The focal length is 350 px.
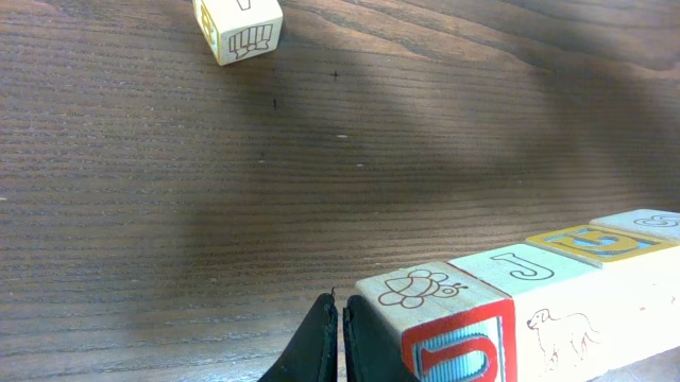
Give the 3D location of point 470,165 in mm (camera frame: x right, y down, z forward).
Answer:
(76, -16, 204)

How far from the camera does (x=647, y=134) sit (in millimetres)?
260

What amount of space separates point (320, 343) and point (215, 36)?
0.456 ft

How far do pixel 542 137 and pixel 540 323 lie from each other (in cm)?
17.5

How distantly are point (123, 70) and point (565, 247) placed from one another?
0.631ft

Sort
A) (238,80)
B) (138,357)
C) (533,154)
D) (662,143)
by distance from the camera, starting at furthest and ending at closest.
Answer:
(662,143) > (533,154) > (238,80) > (138,357)

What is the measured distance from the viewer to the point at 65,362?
0.423 ft

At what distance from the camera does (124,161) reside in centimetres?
14.8

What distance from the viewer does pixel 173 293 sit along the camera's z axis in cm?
14.4

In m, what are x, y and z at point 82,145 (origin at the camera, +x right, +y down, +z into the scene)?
(-0.110, -0.019, 0.144)

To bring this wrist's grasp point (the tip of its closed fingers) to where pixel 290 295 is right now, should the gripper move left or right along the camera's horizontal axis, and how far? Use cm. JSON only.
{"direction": "left", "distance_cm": 2.3}

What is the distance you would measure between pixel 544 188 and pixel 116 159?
237 millimetres

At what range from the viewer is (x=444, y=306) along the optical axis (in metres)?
0.084

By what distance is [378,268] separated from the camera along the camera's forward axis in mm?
174

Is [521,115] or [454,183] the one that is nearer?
[454,183]

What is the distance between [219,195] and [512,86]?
19.6cm

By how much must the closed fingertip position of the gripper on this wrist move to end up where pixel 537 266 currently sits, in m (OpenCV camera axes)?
(0.059, -0.011, 0.007)

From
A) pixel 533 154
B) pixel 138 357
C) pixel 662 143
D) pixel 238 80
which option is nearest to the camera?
pixel 138 357

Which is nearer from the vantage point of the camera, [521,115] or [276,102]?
[276,102]

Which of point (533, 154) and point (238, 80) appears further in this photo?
point (533, 154)

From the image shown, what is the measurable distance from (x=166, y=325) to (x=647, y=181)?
12.67 inches

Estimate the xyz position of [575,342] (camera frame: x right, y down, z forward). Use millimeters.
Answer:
(62, 40, 91)

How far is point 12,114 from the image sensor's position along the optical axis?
139mm

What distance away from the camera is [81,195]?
0.141 meters

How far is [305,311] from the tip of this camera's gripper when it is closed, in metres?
0.069

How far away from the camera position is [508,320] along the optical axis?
0.279 ft

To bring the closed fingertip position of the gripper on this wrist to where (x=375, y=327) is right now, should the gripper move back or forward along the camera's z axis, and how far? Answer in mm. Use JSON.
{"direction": "back", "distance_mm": 22}
